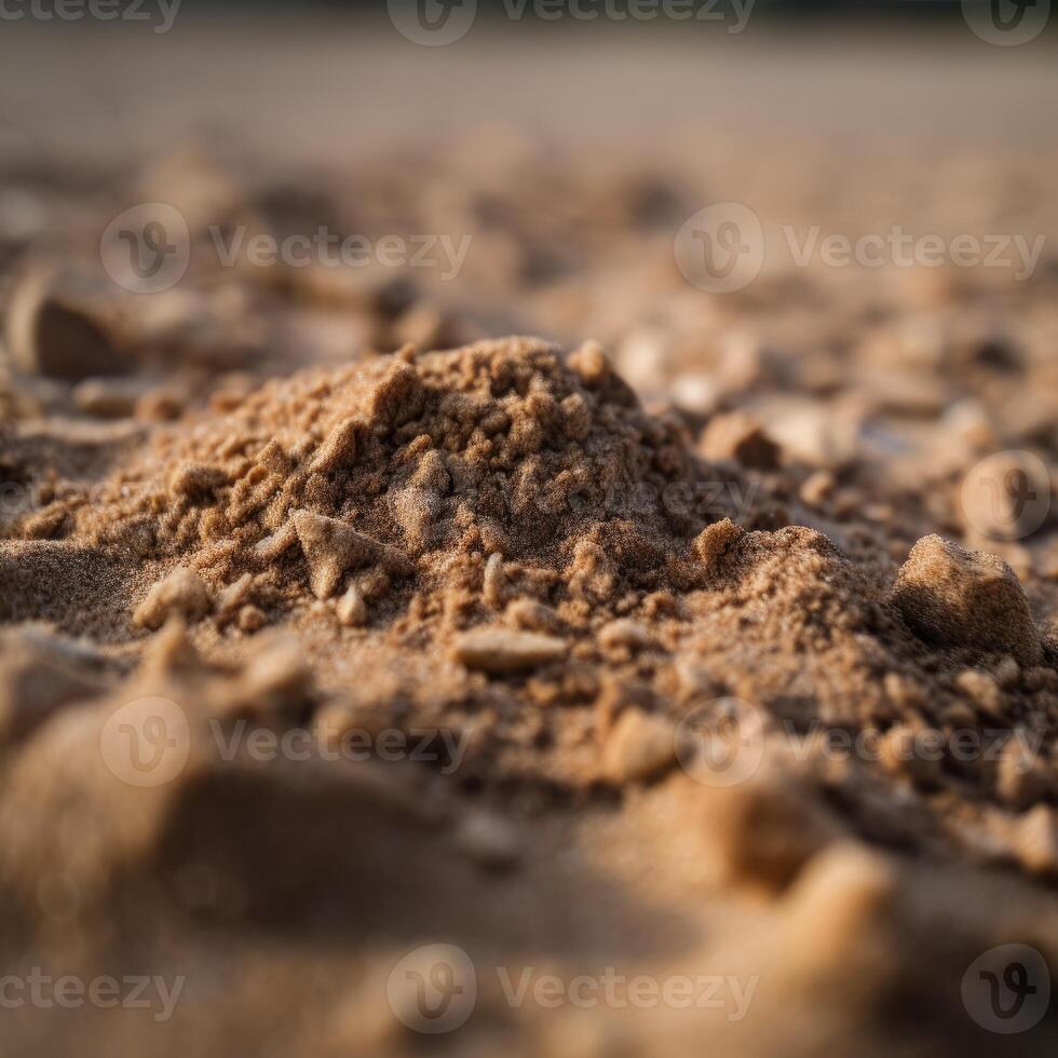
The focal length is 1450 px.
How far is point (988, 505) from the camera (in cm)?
22.7
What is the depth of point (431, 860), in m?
0.163
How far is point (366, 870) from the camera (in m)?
0.162
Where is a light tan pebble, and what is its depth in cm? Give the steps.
Pixel: (965, 600)
Edges: (903, 566), (1040, 643)
Size in pixels = √((1040 - 903)² + (643 - 566)²) = 157 px
Actual size ≈ 2.0 cm
Distance = focal length × actual size / size in pixels = 1450 × 2.0 / 157 = 18.5 cm
